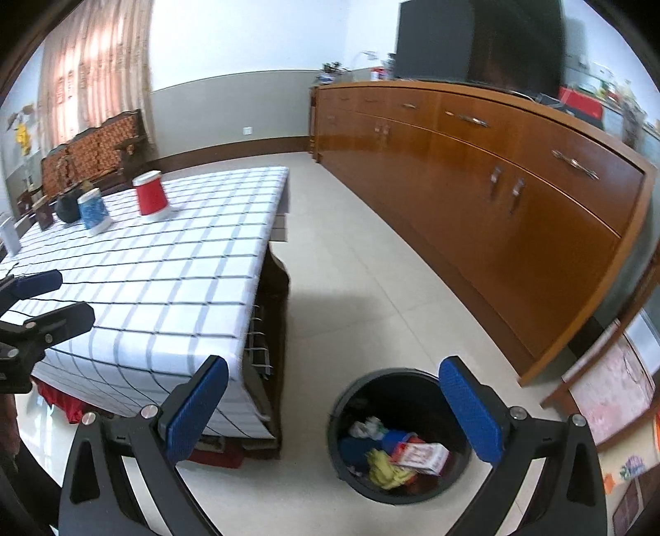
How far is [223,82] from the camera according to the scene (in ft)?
5.707

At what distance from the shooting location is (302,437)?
524 mm

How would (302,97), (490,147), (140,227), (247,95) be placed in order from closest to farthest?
1. (140,227)
2. (490,147)
3. (247,95)
4. (302,97)

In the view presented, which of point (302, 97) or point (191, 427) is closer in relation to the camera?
point (191, 427)

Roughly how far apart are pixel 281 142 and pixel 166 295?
106.79 inches

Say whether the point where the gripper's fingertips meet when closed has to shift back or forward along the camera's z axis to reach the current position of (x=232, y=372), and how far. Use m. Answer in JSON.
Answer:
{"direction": "forward", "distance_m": 0.050}

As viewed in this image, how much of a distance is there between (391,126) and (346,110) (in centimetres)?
57.7

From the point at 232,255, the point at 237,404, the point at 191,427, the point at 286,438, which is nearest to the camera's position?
the point at 191,427

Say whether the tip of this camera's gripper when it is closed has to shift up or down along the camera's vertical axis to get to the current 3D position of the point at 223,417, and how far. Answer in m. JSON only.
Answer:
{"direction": "down", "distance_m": 0.116}

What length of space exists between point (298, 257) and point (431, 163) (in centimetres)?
67.5

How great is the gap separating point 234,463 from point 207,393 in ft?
1.496

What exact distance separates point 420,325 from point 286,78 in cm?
262.0

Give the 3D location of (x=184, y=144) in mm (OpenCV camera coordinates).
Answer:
(-1564, -1488, 2035)

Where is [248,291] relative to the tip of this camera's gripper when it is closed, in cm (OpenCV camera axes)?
(-8.4, -3.0, 11.0)

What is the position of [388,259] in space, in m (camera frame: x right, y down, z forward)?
(0.242, -0.107, 1.077)

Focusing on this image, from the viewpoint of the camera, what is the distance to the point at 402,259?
1089 mm

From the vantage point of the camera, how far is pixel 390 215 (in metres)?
1.262

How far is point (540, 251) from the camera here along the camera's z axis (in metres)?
0.522

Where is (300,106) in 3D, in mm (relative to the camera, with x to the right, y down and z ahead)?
(-339, -1892, 2181)

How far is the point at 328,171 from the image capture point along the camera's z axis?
197.8cm

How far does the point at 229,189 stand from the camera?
0.450 m

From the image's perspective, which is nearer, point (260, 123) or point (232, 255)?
point (232, 255)

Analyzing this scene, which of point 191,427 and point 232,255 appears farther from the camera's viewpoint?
point 232,255

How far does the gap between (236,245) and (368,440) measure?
0.458 metres

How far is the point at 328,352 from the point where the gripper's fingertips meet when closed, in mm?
609

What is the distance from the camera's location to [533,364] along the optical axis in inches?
22.70

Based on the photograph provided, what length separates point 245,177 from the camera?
0.506m
